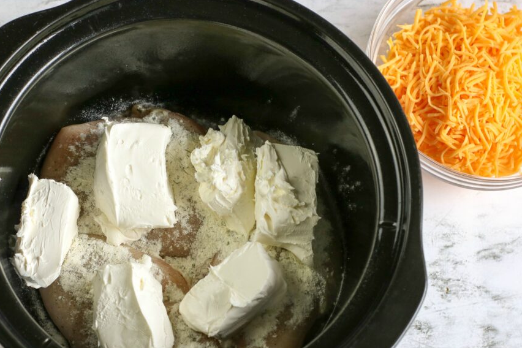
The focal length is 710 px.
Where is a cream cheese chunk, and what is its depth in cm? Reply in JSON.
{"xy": [133, 180], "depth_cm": 44.6}
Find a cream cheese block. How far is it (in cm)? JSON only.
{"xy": [286, 198], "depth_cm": 44.3}
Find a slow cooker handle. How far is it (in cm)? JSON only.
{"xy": [388, 313], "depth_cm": 38.5}
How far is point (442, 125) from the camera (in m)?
0.49
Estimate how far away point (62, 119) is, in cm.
48.2
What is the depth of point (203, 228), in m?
0.47
